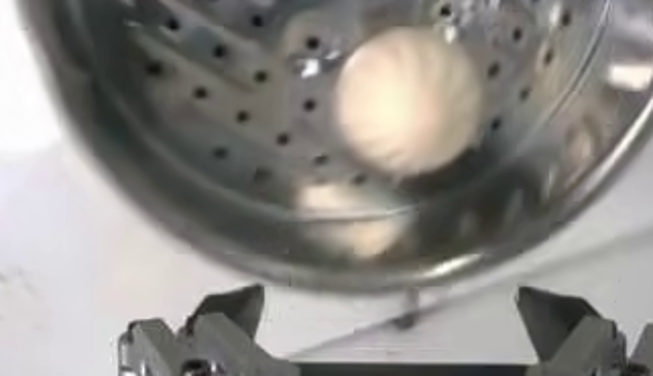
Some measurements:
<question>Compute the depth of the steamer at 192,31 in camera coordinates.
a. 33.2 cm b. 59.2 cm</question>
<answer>a.</answer>
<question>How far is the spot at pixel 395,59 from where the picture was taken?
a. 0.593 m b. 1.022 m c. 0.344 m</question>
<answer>c.</answer>
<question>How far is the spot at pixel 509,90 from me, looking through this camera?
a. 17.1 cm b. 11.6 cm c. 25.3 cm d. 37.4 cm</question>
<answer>d.</answer>
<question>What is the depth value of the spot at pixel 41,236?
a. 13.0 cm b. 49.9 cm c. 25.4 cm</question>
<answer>b.</answer>
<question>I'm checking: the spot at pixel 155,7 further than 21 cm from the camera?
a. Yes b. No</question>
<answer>a.</answer>
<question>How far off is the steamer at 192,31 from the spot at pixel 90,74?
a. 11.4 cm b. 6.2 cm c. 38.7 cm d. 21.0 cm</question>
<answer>b.</answer>
